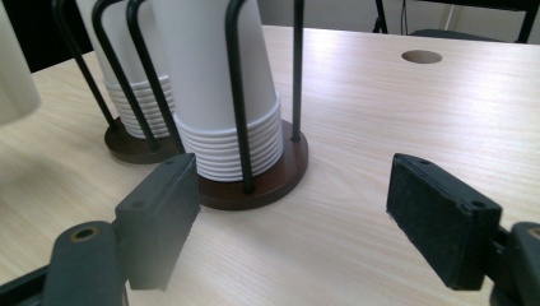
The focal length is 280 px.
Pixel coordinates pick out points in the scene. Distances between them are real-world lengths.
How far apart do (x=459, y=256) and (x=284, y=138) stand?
6.81 inches

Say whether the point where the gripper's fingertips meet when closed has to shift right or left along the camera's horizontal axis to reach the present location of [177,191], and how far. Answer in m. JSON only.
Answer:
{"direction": "left", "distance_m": 0.036}

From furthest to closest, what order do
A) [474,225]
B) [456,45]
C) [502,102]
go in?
[456,45] → [502,102] → [474,225]

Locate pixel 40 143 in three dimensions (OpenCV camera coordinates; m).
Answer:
(-0.237, -0.009, 0.284)

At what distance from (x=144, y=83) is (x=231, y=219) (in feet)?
0.419

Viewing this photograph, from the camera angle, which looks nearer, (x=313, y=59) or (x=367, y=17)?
(x=313, y=59)

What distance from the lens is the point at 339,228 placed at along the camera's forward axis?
175 mm

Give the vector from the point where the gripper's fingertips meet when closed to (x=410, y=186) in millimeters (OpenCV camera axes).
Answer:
(36, 4, -26)

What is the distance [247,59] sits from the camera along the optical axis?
0.157 m

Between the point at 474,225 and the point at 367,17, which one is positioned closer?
the point at 474,225

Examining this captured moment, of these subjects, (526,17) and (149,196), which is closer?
(149,196)

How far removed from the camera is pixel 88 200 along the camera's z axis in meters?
0.213

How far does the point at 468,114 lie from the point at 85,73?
34.7 cm

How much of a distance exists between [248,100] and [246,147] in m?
0.029

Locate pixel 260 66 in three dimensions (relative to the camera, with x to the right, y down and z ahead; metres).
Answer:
(-0.005, -0.052, 0.167)

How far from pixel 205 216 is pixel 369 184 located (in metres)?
0.120

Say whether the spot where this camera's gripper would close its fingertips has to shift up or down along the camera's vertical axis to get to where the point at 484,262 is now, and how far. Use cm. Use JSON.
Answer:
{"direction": "down", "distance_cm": 2.0}

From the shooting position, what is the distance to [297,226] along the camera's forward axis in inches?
7.03

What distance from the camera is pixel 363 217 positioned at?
0.180 meters

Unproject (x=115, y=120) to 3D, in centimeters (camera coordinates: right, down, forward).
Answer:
(-15.9, -3.3, 28.5)

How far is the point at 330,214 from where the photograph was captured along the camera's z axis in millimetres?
183

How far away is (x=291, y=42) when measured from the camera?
459mm

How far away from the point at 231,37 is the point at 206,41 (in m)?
0.020

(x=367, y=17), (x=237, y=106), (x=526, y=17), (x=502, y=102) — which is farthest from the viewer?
(x=367, y=17)

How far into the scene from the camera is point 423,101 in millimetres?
284

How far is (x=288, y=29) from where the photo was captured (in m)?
0.516

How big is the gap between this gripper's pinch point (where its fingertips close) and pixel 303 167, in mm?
99
